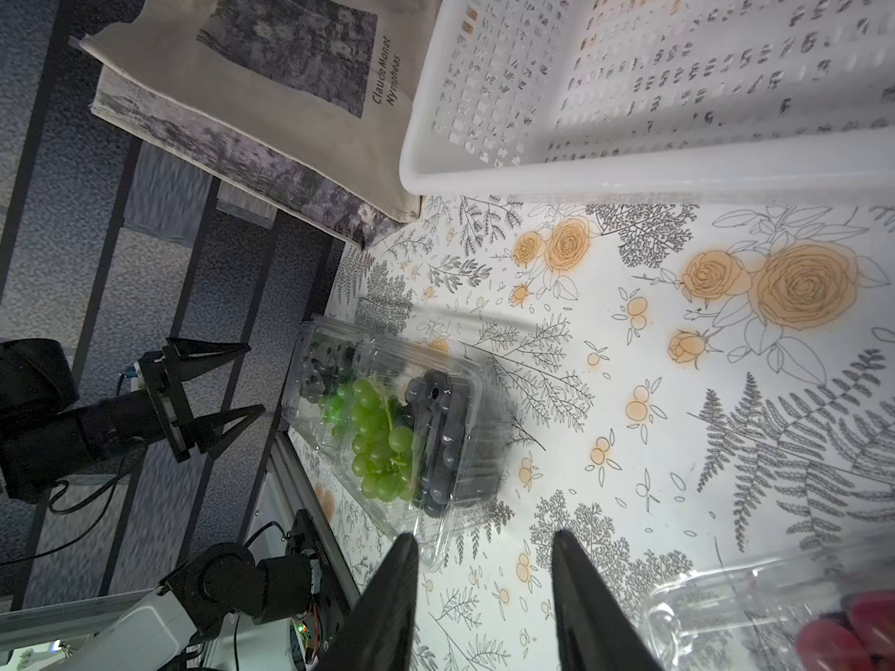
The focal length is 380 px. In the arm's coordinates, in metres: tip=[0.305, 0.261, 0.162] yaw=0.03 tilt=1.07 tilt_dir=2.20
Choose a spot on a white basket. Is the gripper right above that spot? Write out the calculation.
White basket: pixel (565, 96)
Where the gripper would land: (692, 520)
Error right in the image ≈ -0.042 m
Error up in the image ≈ 0.301 m
Image right, in the arm's axes = (cos(yaw), sin(yaw)) = (cos(0.03), sin(0.03)) = (1.000, 0.030)
Image up, in the arm's axes = (-sin(yaw), cos(yaw)) = (-0.030, 1.000)
Move = error right × image right + error up × image up = -0.042 × (1.000, 0.030) + 0.301 × (-0.030, 1.000) = (-0.051, 0.300) m
Target = tip + move = (0.305, 0.261) + (-0.051, 0.300) = (0.254, 0.561) m
Length of the move = √((-0.051)² + 0.300²) = 0.304 m
Lined up (within 0.02 m)? 0.304 ≥ 0.02, so no
